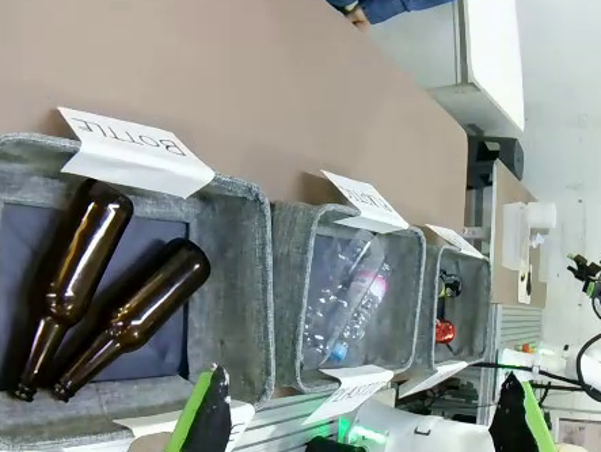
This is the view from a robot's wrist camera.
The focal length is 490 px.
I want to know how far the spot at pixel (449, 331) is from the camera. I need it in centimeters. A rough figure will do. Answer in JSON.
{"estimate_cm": 98}

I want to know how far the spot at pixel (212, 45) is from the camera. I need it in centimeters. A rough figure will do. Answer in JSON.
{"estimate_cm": 56}

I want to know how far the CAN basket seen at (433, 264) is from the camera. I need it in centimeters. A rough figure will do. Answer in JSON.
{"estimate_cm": 79}

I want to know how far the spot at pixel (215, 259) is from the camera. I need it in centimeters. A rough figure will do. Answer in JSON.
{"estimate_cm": 53}

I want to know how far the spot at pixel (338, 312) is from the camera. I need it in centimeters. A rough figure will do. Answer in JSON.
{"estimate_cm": 74}

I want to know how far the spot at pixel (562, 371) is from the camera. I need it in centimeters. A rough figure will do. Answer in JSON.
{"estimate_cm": 186}

